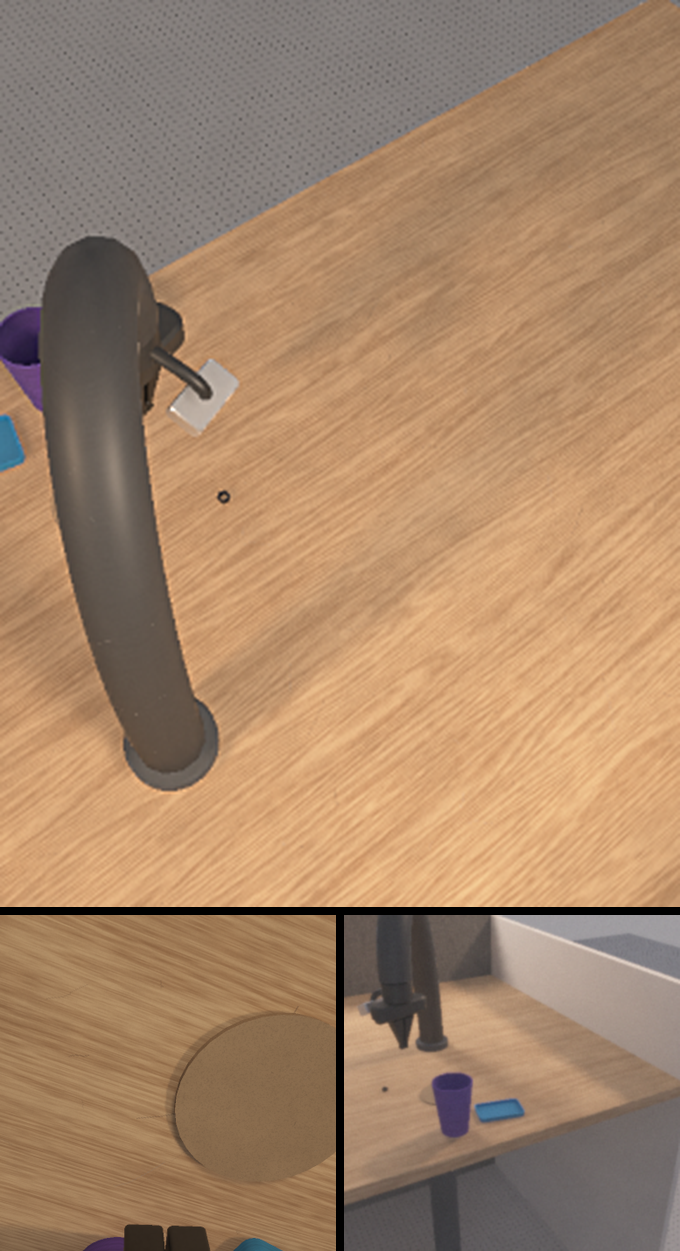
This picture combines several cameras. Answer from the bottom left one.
For alignment with the coaster, the direction of travel is right.
For the fingertips to be even with the coaster, the arm must advance 126 millimeters.
